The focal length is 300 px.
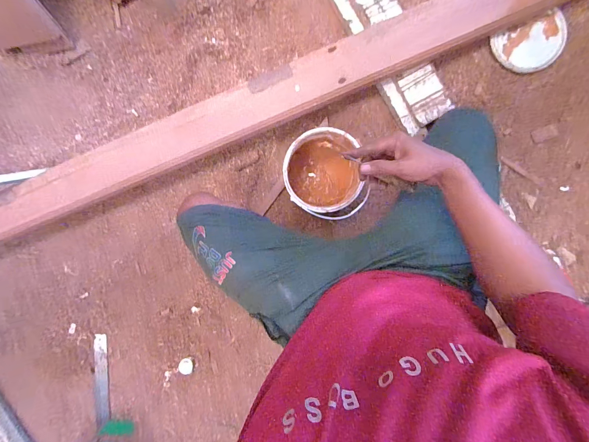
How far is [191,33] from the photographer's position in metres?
0.885

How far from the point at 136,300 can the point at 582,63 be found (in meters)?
1.413

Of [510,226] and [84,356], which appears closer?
[510,226]

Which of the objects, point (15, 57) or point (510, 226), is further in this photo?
point (15, 57)

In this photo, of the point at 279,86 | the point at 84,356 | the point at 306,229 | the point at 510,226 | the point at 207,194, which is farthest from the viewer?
the point at 84,356

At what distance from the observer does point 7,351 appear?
1002 mm

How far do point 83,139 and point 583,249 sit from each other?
1480mm

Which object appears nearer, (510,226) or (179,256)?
(510,226)

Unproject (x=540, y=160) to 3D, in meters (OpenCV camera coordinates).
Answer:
(0.665, -0.163, 0.825)

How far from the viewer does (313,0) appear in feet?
2.756

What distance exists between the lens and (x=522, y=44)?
789 millimetres

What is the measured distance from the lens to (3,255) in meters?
1.003

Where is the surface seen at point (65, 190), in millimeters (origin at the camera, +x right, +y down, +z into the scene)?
(-720, -96, 961)

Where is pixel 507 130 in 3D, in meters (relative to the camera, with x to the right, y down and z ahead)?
(0.576, -0.245, 0.824)

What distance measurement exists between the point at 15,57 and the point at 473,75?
1.371 metres

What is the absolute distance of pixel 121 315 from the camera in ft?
3.109

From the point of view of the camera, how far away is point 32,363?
100.1cm

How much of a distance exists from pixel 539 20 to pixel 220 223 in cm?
94.6

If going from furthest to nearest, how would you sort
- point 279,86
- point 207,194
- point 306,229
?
point 306,229, point 279,86, point 207,194

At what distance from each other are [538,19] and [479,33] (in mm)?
164

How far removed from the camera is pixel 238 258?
585mm

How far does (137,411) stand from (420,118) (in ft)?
4.003

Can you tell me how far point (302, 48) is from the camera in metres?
0.857
